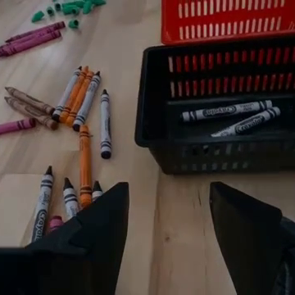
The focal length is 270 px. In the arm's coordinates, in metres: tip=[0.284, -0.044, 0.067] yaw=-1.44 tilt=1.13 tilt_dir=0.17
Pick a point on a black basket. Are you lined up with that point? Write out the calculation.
Black basket: pixel (247, 98)
Spot straight below the gripper: (179, 265)
Error right in the picture ≈ 0.074 m
Error up in the picture ≈ 0.145 m
Picture right, in the arm's axes = (cos(yaw), sin(yaw)) = (cos(-1.44), sin(-1.44)) = (0.130, -0.991)
Picture up, in the arm's axes = (-sin(yaw), cos(yaw)) = (0.991, 0.130)
Move = error right * picture right + error up * picture up = 0.074 * (0.130, -0.991) + 0.145 * (0.991, 0.130) = (0.153, -0.054) m
Target = tip + move = (0.284, -0.044) + (0.153, -0.054) = (0.437, -0.098) m
Length of the move = sqrt(0.153^2 + (-0.054)^2) = 0.162 m
Lined up (within 0.02 m)? 0.162 >= 0.02, so no
